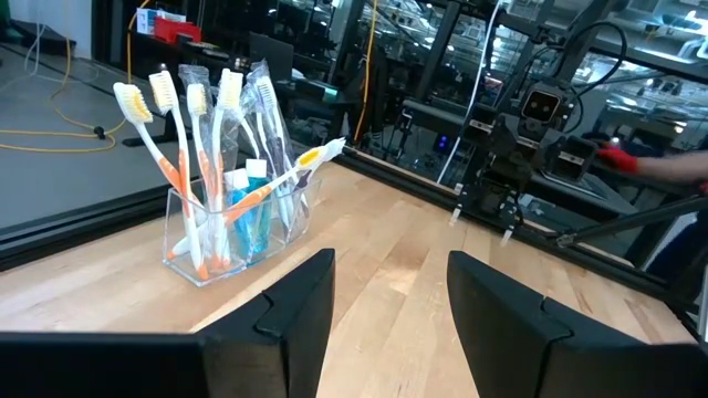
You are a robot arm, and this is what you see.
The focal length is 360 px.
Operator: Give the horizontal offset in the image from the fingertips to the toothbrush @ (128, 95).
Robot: 18.5 centimetres left
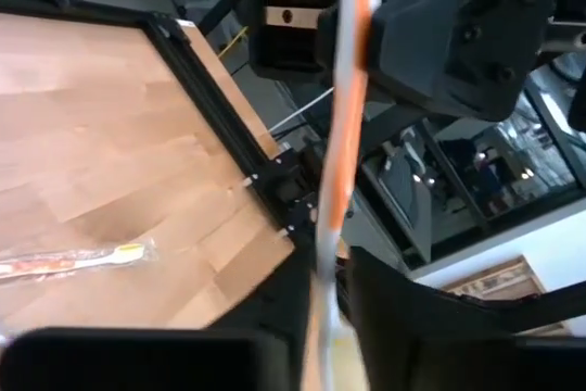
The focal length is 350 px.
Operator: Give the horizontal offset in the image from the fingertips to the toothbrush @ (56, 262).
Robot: 22.5 centimetres left
